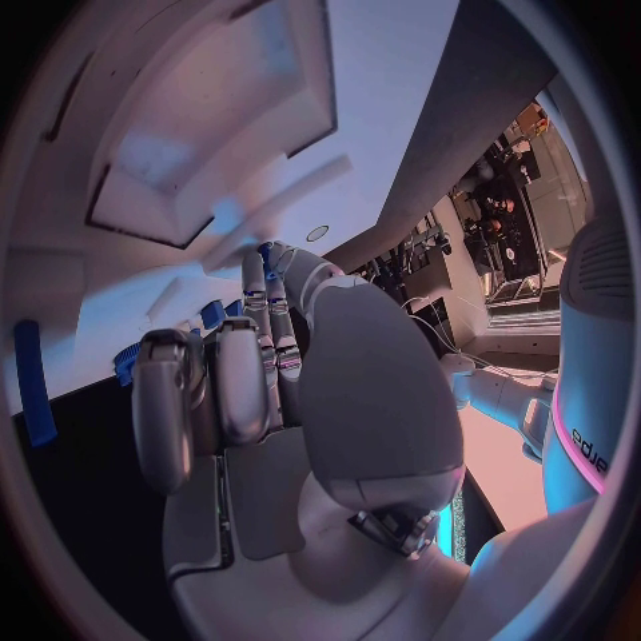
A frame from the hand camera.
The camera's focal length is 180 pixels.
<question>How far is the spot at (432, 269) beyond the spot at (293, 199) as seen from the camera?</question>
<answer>49.5 inches</answer>
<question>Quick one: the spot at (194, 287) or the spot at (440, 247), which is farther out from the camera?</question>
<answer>the spot at (440, 247)</answer>
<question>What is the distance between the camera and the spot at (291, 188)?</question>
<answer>3.5 inches</answer>
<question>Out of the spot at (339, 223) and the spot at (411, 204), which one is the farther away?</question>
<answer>the spot at (411, 204)</answer>
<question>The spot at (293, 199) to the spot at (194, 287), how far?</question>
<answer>3.7 inches</answer>
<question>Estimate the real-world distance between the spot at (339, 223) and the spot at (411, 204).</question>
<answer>6.5 inches</answer>
